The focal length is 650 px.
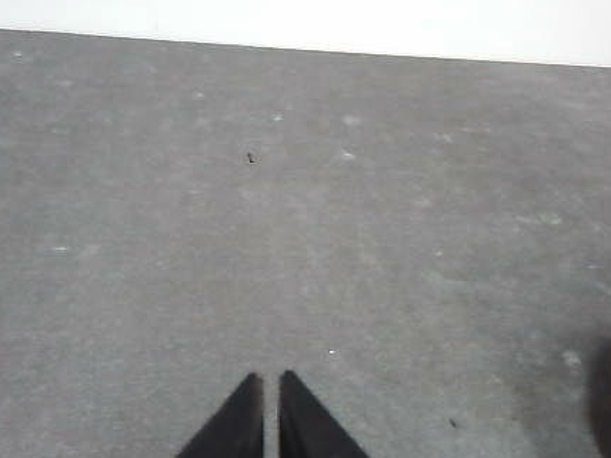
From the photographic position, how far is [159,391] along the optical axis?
274mm

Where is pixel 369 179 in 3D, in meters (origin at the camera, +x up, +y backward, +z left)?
(0.036, -0.470, -0.046)

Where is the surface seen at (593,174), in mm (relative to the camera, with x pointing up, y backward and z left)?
(42, -520, -223)

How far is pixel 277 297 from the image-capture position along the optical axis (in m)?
0.339

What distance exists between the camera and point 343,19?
706 mm

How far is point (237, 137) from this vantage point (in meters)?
0.504

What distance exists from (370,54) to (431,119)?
181 mm

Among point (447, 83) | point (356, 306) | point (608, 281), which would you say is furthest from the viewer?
point (447, 83)

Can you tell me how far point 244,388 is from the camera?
0.374 ft

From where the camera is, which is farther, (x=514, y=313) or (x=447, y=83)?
(x=447, y=83)

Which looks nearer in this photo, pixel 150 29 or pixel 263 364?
pixel 263 364

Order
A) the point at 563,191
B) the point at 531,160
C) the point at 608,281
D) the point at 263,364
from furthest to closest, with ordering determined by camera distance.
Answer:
1. the point at 531,160
2. the point at 563,191
3. the point at 608,281
4. the point at 263,364

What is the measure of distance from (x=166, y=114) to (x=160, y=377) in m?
0.296

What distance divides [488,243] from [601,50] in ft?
1.570

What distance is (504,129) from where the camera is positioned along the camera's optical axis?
583mm

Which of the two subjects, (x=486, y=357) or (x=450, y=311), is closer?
(x=486, y=357)

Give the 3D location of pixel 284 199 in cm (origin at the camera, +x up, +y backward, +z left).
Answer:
(2.0, -43.0, 1.4)

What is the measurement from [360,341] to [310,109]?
30.1 centimetres

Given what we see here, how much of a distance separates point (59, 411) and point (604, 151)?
1.593 ft

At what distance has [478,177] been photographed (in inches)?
19.43

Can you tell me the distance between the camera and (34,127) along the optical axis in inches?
18.78

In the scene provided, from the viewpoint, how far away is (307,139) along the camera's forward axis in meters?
0.516

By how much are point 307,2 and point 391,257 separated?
40.2cm
